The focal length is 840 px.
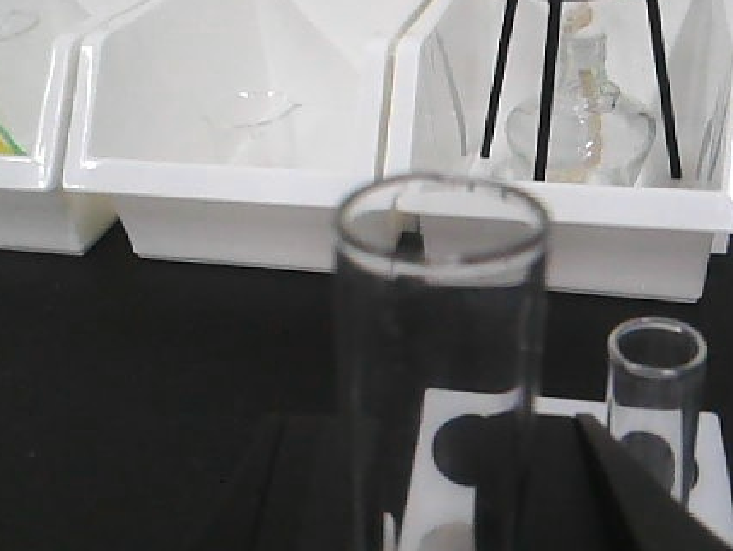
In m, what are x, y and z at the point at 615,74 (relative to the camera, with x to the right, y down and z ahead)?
(0.129, -0.104, 0.429)

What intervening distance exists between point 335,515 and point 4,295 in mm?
395

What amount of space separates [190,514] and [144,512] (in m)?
0.017

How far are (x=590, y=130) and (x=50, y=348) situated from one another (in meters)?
0.277

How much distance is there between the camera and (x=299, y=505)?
0.296ft

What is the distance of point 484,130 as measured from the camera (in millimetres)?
479

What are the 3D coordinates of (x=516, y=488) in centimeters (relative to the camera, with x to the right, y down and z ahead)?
(1.6, 2.3, 9.2)

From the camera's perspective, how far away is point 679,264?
1.193ft

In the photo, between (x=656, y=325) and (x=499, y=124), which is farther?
(x=499, y=124)

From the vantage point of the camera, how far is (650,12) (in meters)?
0.411

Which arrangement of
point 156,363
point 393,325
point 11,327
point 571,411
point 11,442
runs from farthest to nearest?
point 11,327, point 156,363, point 11,442, point 571,411, point 393,325

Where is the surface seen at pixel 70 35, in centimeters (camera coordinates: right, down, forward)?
(-14.4, -11.8, 42.5)

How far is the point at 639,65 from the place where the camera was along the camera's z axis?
0.434m

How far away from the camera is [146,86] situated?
45.1 centimetres

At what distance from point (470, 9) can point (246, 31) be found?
0.165m

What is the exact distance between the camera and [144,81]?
0.450 metres

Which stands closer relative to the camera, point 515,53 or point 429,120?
point 429,120

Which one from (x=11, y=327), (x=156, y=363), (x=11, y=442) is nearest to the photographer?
(x=11, y=442)

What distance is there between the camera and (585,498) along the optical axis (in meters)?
0.092

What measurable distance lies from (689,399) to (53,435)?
259mm

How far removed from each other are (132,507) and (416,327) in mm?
259

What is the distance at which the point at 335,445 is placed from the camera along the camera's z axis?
0.323ft

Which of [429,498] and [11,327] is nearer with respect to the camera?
[429,498]
